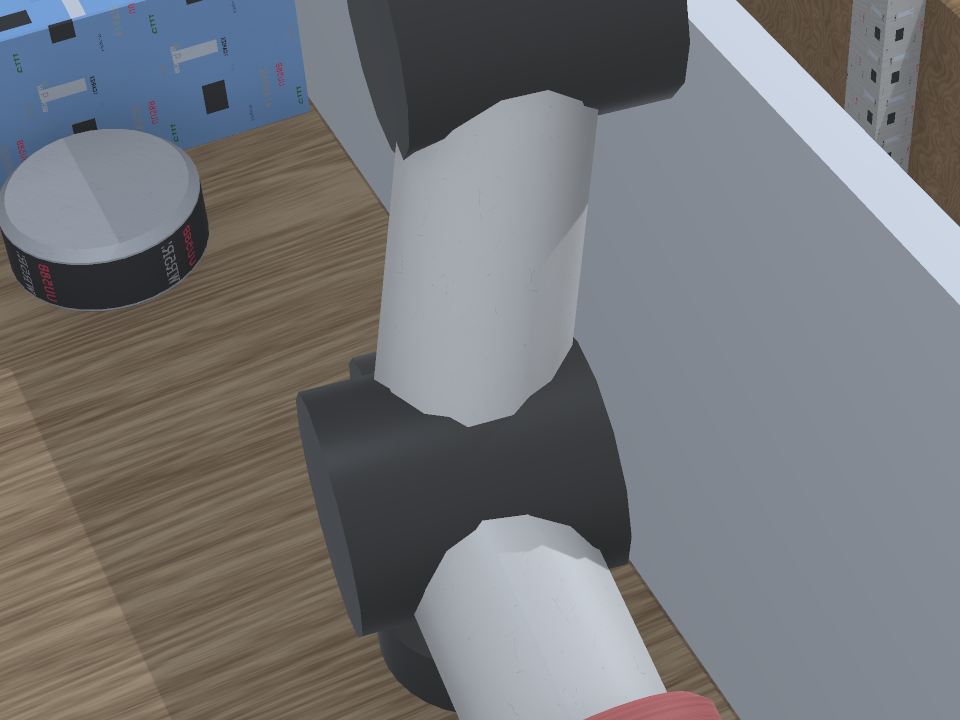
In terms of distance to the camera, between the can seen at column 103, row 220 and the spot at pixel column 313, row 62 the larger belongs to the spot at pixel column 313, row 62.
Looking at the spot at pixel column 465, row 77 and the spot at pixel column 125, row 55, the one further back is the spot at pixel column 125, row 55.
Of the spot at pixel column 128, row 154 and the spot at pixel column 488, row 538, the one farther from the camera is the spot at pixel column 128, row 154.
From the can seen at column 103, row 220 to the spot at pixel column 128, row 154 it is 0.042 m.
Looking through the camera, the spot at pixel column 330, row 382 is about 0.864 m away.
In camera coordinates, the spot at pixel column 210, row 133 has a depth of 0.971 m.
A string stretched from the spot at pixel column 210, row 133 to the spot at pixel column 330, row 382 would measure 0.166 m.
